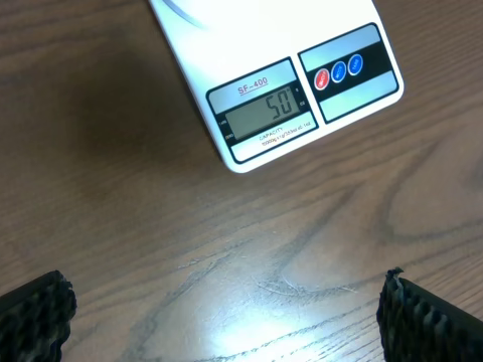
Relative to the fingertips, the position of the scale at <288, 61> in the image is higher.
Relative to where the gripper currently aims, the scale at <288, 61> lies 42 millimeters to the right and 46 millimeters up.
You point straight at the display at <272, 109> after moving 30 millimeters to the right and 16 millimeters up.
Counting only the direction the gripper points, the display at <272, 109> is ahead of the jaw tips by 159 millimeters.
